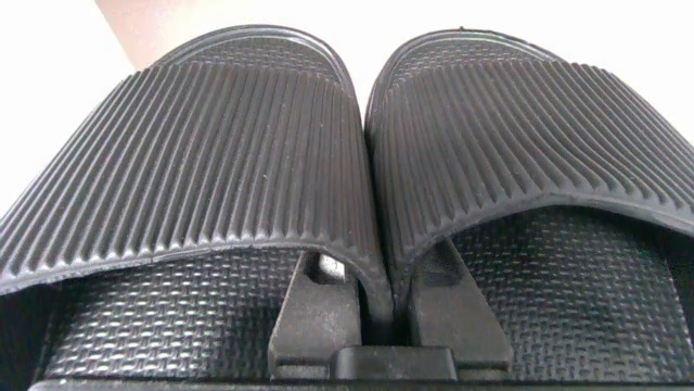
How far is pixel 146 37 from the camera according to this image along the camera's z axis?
12.54 inches

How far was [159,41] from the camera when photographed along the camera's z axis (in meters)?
0.323

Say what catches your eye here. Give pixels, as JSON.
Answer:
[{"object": "ribbed black slippers", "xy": [249, 152]}]
